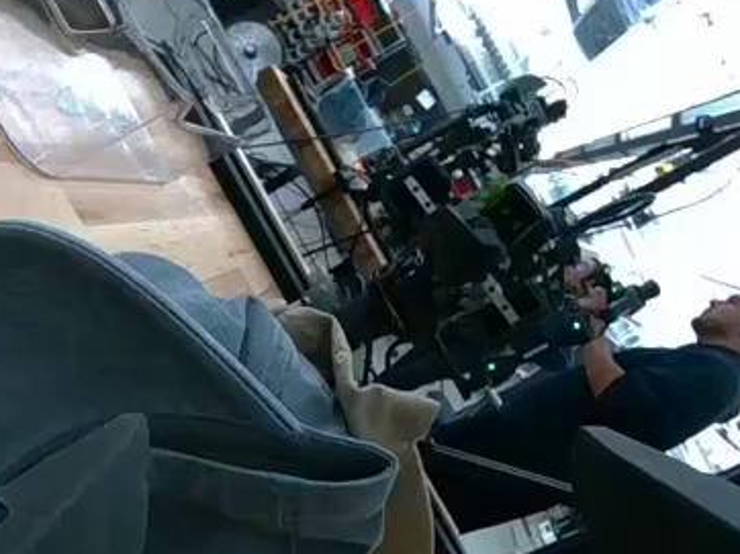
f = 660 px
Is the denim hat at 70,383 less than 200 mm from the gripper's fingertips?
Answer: Yes.
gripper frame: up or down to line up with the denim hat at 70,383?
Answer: Down.
